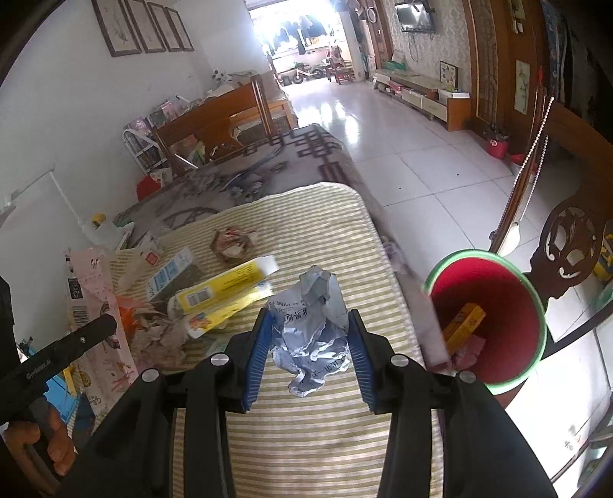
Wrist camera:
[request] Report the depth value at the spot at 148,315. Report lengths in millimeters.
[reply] 259
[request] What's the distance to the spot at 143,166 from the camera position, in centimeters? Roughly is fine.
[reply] 97
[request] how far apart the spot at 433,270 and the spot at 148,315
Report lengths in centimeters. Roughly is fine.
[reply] 43
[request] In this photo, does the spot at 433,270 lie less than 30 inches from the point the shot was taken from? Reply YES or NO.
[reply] YES
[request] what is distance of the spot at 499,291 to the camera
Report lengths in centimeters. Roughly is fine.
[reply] 34
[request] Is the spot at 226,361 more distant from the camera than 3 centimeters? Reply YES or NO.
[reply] YES
